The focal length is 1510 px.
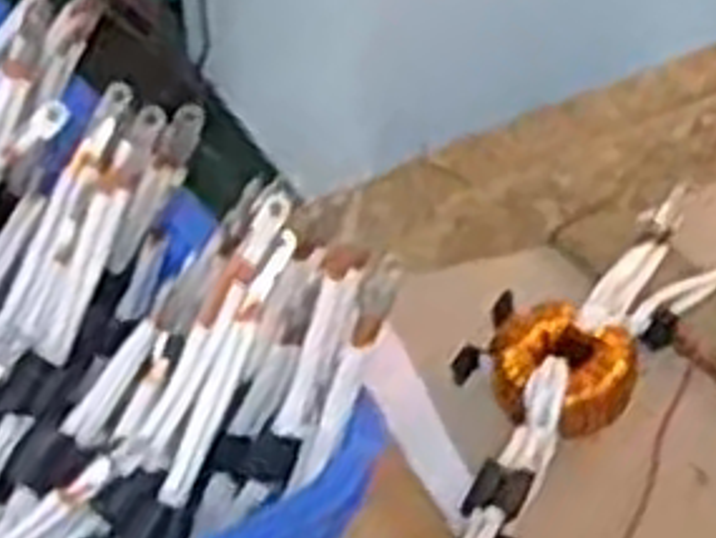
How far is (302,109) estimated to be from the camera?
194.3 centimetres

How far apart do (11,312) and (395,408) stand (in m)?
0.211

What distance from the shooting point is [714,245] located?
0.935 metres

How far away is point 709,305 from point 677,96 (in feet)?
0.682

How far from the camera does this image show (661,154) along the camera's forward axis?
1017mm

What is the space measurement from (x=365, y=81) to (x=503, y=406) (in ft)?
3.497

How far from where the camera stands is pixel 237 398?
690 millimetres

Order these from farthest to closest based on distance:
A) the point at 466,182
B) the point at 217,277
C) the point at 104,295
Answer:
the point at 466,182 → the point at 104,295 → the point at 217,277

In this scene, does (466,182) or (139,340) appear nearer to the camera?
(139,340)

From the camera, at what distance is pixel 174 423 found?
691 millimetres

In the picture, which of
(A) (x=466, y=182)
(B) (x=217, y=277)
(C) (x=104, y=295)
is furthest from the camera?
(A) (x=466, y=182)

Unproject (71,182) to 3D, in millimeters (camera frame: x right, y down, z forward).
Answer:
(-140, -42, 768)

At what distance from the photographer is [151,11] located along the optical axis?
80.85 inches

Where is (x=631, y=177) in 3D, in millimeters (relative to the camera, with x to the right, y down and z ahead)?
(183, -62, 1003)

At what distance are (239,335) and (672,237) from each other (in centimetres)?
36.6

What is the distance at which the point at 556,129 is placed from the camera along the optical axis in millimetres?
1016

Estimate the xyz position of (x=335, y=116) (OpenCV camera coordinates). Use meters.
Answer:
(-0.026, -0.188, 1.912)

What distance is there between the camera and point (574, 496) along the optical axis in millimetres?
819

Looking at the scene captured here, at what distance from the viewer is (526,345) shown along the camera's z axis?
843 mm

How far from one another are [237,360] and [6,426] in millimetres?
143

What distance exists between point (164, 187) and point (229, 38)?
1254mm

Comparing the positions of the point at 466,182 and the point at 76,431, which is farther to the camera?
the point at 466,182
